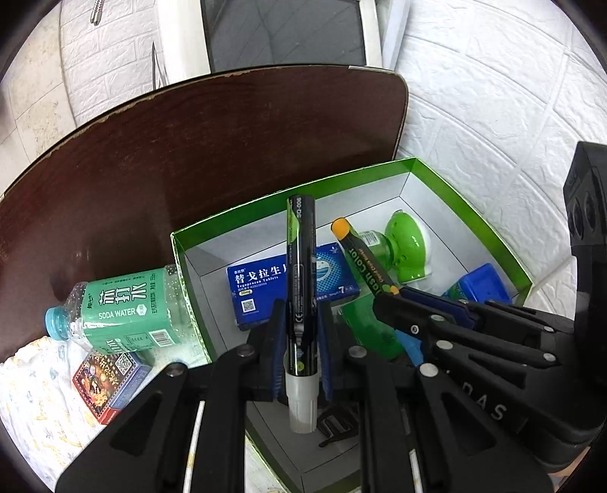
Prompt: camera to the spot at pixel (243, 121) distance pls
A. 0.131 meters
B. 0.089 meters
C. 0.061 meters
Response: A. 0.131 meters

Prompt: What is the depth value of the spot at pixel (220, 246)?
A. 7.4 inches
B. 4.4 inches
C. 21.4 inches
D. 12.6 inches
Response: A. 7.4 inches

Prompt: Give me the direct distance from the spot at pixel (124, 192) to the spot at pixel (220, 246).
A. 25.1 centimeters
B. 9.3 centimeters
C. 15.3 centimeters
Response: B. 9.3 centimeters

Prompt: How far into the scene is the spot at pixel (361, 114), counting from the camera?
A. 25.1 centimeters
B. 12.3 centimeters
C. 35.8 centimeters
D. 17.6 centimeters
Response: D. 17.6 centimeters

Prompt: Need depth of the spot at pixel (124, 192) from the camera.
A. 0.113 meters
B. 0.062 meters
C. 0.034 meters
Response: A. 0.113 meters

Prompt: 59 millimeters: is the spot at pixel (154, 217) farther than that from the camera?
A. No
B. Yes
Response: B. Yes

